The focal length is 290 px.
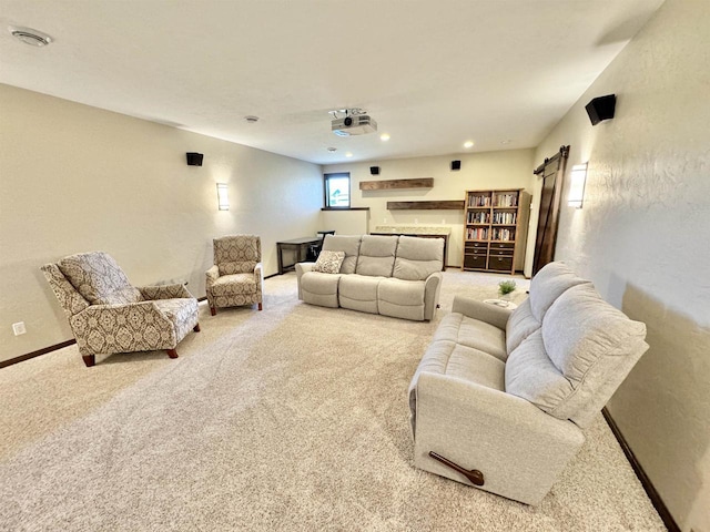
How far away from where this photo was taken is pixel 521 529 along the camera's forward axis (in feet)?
4.13

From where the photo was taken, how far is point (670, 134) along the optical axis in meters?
1.51

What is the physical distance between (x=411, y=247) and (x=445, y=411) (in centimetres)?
283

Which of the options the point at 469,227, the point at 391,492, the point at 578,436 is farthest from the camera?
the point at 469,227

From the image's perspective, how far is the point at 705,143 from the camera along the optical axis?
128 centimetres

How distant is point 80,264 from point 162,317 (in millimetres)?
845

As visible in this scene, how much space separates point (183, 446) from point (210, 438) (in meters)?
0.14

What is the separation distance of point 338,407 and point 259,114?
3251 millimetres

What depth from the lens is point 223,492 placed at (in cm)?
143

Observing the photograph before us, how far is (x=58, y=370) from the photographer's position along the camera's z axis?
252 centimetres

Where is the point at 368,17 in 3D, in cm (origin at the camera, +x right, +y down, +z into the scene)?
(8, -146, 168)

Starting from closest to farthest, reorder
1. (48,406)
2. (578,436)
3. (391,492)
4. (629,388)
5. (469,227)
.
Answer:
(578,436) < (391,492) < (629,388) < (48,406) < (469,227)

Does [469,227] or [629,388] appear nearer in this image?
[629,388]

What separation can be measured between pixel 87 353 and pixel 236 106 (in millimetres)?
2787

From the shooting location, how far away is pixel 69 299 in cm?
245

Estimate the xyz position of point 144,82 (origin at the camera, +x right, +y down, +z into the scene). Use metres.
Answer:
(-1.82, -1.59, 2.48)

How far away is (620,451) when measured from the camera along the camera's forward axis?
5.49 feet

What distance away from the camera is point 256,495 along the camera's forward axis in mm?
1417

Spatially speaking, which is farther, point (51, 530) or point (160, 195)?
point (160, 195)

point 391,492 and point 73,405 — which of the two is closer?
point 391,492

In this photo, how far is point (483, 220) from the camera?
19.8ft

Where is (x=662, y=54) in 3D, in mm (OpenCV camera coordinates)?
(1731, -1188, 1616)

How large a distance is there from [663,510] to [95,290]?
403 centimetres
